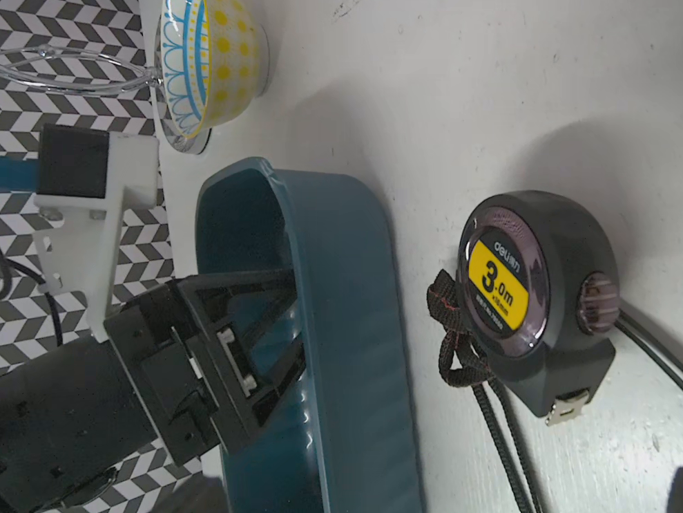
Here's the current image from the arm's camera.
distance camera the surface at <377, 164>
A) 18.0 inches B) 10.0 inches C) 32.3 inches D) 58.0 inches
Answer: B) 10.0 inches
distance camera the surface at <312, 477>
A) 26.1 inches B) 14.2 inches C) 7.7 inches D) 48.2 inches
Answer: B) 14.2 inches
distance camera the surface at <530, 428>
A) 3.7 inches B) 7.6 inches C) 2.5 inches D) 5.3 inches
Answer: B) 7.6 inches
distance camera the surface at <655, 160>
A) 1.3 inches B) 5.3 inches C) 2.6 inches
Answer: B) 5.3 inches
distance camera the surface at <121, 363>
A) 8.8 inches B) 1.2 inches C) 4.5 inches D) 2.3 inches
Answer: A) 8.8 inches
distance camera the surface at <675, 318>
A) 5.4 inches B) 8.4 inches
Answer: A) 5.4 inches
